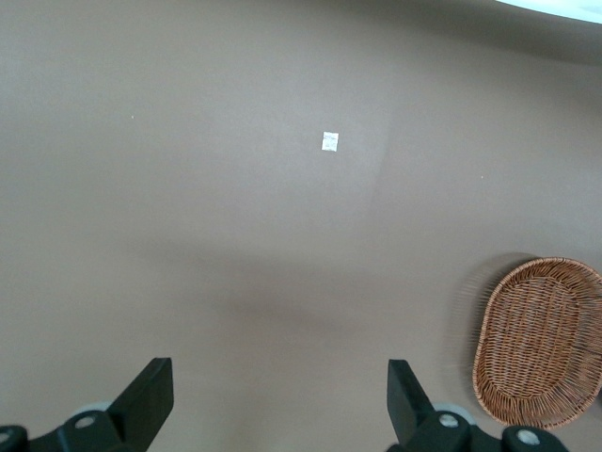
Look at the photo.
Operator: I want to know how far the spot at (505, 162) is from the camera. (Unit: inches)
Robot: 23.3 in from the camera.
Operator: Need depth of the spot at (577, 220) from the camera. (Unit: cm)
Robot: Roughly 60.9 cm.
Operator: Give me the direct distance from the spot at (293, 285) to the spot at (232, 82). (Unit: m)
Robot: Just about 0.337 m.
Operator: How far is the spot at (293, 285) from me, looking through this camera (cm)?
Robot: Depth: 61.0 cm.
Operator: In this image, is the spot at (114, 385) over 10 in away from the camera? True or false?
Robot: True
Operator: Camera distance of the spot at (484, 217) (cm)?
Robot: It's about 60.3 cm away.
